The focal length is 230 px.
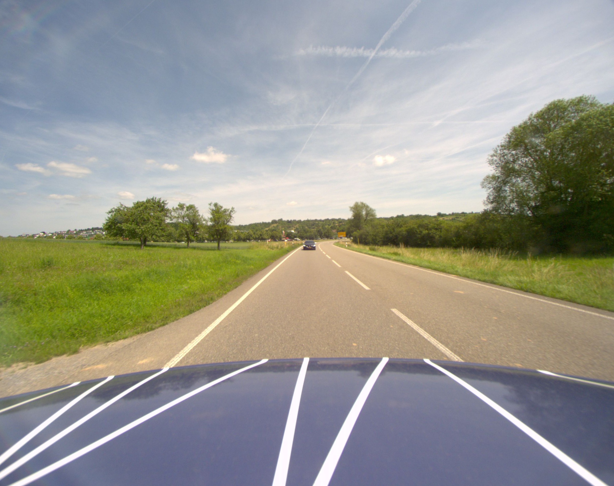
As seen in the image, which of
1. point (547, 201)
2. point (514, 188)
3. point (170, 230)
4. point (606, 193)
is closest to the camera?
point (606, 193)

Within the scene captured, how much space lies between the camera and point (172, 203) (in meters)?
37.3

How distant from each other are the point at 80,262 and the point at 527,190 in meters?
41.4

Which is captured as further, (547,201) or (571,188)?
(547,201)

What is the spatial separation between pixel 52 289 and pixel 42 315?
4.35ft

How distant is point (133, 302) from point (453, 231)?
152 feet

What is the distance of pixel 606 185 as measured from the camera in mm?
17925

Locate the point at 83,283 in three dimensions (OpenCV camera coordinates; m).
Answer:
(-5.98, 1.09, 6.26)

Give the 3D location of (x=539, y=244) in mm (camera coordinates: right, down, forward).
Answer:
(25007, 188, 25209)

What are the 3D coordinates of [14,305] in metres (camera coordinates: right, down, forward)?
(-6.45, 1.37, 5.16)

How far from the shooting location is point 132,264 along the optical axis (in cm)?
1159

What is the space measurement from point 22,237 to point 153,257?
27.5 meters

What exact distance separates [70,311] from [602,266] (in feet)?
92.8

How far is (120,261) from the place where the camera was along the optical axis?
41.0ft

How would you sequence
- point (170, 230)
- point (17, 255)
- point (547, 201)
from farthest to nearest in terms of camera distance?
point (170, 230), point (547, 201), point (17, 255)

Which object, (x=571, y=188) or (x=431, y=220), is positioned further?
(x=431, y=220)

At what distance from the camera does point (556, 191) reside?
80.7 ft

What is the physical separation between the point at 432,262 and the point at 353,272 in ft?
21.0

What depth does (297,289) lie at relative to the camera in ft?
25.5

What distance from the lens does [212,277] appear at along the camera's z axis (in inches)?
416

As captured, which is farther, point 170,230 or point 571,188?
point 170,230

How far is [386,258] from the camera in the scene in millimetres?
17850

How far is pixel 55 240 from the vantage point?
3062cm
